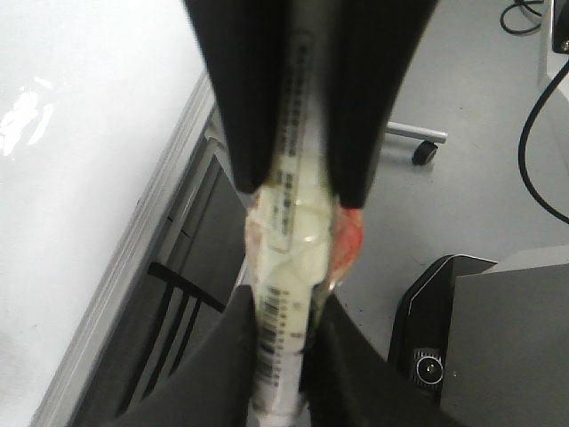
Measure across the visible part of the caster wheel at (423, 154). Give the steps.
Physical span: about 6.7 cm
Edge pixels: (418, 165), (430, 142)
Apparent span = sqrt((430 - 418)^2 + (165 - 142)^2) = 26 px
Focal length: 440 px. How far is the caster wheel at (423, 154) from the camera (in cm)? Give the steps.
Depth = focal length * physical span / apparent span = 440 * 6.7 / 26 = 113.4 cm
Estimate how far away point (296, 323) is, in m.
0.092
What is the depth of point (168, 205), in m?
0.294
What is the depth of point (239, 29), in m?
0.068
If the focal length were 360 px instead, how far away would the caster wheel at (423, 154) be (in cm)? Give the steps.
Depth = focal length * physical span / apparent span = 360 * 6.7 / 26 = 92.8 cm
